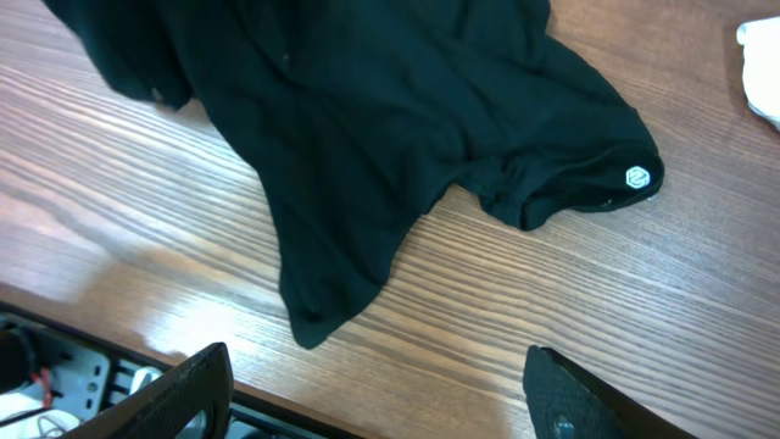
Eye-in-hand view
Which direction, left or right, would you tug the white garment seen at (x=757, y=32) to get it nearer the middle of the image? left
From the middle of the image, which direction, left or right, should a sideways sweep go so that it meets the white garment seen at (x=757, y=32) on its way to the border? right
